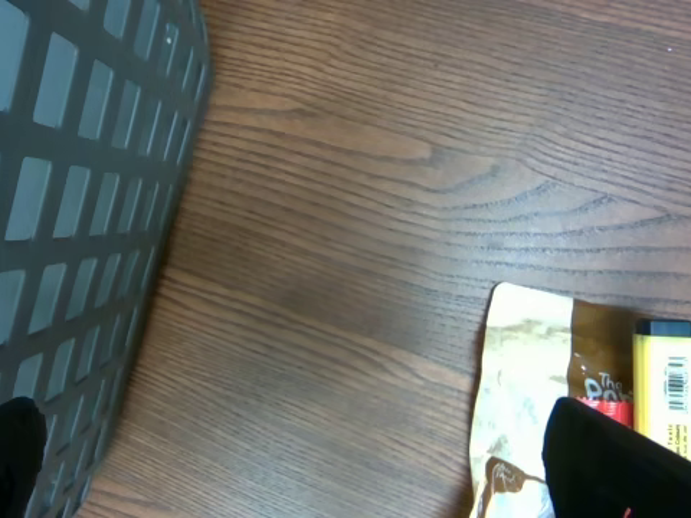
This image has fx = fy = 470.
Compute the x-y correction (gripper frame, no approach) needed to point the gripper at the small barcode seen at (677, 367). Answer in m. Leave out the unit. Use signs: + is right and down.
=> 0.187, 0.071
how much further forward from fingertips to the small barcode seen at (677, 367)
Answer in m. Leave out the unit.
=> 0.106
